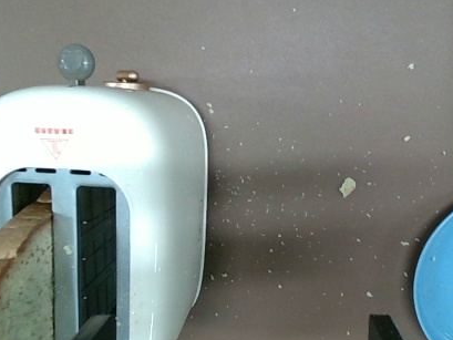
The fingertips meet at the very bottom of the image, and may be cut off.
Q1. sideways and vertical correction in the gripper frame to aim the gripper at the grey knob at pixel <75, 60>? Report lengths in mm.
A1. 114 mm to the left / 117 mm up

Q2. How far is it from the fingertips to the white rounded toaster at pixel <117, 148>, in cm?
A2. approximately 15 cm

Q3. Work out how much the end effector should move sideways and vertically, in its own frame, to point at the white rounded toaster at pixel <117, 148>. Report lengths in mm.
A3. 83 mm to the left / 61 mm up

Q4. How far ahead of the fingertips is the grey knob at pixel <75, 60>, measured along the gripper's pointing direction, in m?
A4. approximately 0.12 m

